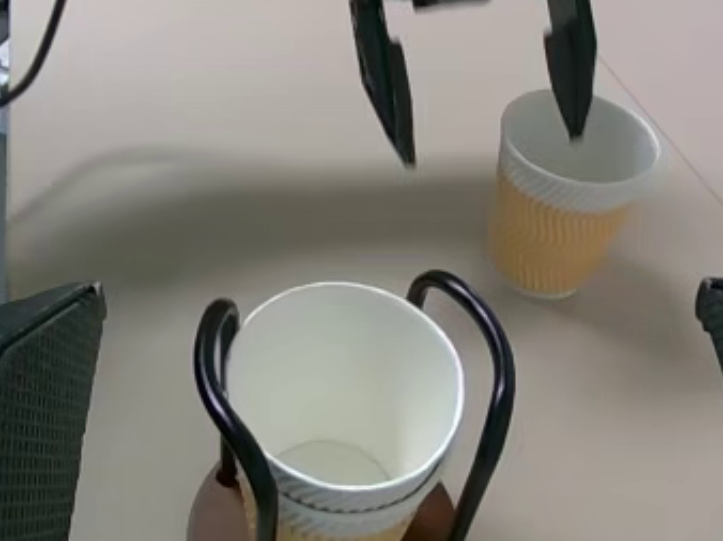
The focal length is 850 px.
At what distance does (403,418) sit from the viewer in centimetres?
29.4

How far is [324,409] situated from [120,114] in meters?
0.26

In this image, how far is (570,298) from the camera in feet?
1.40

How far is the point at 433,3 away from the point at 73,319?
30.3cm

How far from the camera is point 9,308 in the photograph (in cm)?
8.7

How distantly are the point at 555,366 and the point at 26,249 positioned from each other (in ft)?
0.86

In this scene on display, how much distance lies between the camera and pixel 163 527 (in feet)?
1.07

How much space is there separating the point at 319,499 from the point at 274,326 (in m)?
0.06

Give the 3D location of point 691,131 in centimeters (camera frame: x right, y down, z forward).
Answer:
(20.4, -8.7, 53.1)

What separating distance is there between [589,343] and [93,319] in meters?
0.34

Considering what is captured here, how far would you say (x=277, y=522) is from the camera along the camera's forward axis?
249mm

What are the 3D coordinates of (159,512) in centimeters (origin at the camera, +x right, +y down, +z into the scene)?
(-7.9, 9.4, 33.1)

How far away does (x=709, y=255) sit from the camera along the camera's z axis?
0.46m

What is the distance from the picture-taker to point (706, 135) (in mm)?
529

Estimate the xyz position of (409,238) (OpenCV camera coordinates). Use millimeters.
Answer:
(24, -17, 441)

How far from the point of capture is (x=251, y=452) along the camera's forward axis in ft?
0.71

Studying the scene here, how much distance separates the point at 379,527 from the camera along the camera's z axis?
9.85 inches
